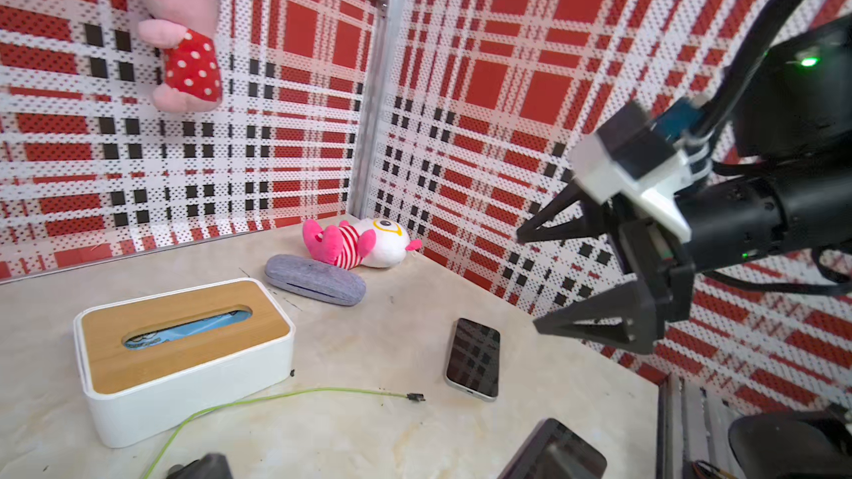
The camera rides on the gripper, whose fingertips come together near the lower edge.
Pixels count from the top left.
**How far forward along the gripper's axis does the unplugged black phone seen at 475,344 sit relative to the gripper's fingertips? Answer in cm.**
34.8 cm.

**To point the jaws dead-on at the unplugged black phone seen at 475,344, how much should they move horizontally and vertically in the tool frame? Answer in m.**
Right by 0.140 m, then down by 0.222 m.

